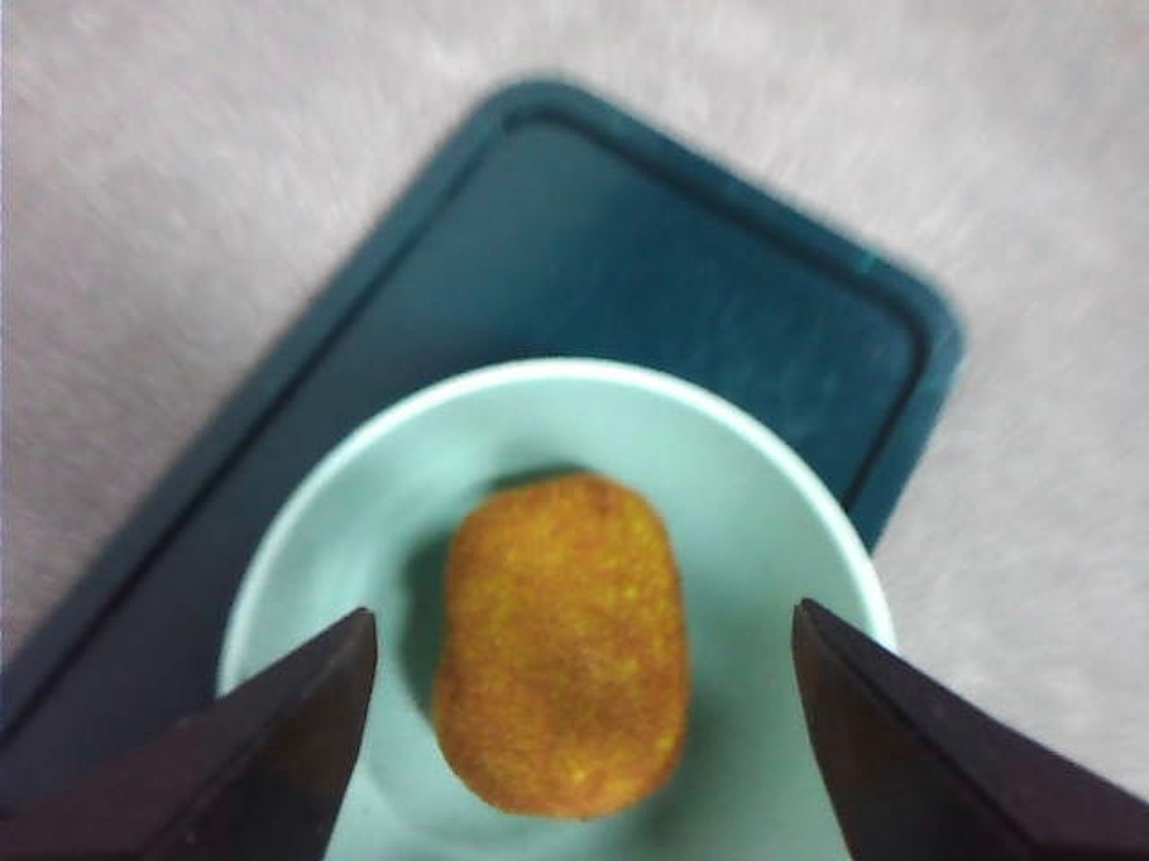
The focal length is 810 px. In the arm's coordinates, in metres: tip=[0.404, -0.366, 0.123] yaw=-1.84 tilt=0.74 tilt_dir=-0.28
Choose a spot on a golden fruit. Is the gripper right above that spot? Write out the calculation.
Golden fruit: pixel (566, 641)
Spot straight below the gripper: (591, 657)
Error right in the image ~ -0.005 m
Error up in the image ~ 0.003 m
Image right, in the arm's axes = (cos(yaw), sin(yaw)) = (cos(-1.84), sin(-1.84)) = (-0.266, -0.964)
Image up, in the arm's axes = (-sin(yaw), cos(yaw)) = (0.964, -0.266)
Move = error right * image right + error up * image up = -0.005 * (-0.266, -0.964) + 0.003 * (0.964, -0.266) = (0.004, 0.004) m
New position = tip + move = (0.404, -0.366) + (0.004, 0.004) = (0.408, -0.362) m
Distance to move = sqrt(0.004**2 + 0.004**2) = 0.006 m
Lined up (within 0.02 m)? 0.006 < 0.02, so yes
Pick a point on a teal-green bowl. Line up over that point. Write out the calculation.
Teal-green bowl: pixel (349, 512)
Spot straight below the gripper: (591, 657)
Error right in the image ~ -0.050 m
Error up in the image ~ 0.030 m
Image right, in the arm's axes = (cos(yaw), sin(yaw)) = (cos(-1.84), sin(-1.84)) = (-0.266, -0.964)
Image up, in the arm's axes = (-sin(yaw), cos(yaw)) = (0.964, -0.266)
Move = error right * image right + error up * image up = -0.050 * (-0.266, -0.964) + 0.030 * (0.964, -0.266) = (0.042, 0.040) m
New position = tip + move = (0.404, -0.366) + (0.042, 0.040) = (0.446, -0.326) m
Distance to move = sqrt(0.042**2 + 0.040**2) = 0.058 m
Lined up before the move (within 0.02 m)? 0.058 >= 0.02, so no
